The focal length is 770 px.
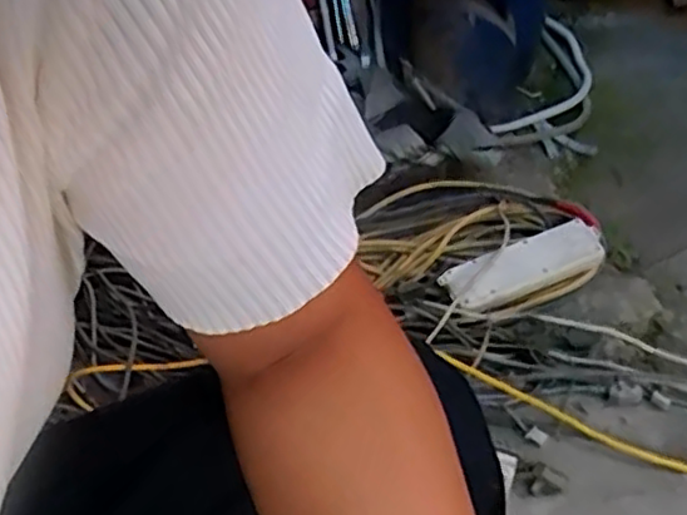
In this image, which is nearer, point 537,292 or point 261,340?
point 261,340

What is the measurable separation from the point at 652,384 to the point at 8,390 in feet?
2.83

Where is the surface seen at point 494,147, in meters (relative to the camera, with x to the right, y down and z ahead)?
(0.257, -0.188, 1.314)

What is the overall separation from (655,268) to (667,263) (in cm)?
4.8

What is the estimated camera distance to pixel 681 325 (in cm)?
106.5

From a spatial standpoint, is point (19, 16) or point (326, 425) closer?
point (19, 16)

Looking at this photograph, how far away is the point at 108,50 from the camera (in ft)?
0.63

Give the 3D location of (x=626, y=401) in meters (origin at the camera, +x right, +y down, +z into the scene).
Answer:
(0.339, 0.173, 0.923)

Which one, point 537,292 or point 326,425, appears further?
point 537,292

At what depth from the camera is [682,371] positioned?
993 mm

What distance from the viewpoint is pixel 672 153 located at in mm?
1482

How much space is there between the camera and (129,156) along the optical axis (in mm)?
228

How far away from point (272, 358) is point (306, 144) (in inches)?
3.37

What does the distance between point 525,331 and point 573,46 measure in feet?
3.07

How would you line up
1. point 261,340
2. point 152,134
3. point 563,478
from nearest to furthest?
point 152,134 < point 261,340 < point 563,478

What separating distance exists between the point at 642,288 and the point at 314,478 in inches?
37.67

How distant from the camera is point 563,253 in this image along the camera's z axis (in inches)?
43.73

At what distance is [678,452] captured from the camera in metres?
0.85

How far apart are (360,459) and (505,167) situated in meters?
1.25

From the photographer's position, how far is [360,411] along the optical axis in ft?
0.93

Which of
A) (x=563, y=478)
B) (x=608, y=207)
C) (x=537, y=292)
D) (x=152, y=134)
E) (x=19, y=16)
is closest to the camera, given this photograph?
(x=19, y=16)

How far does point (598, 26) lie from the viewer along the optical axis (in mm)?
1809

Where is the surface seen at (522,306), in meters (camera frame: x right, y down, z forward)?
(0.248, 0.068, 1.071)
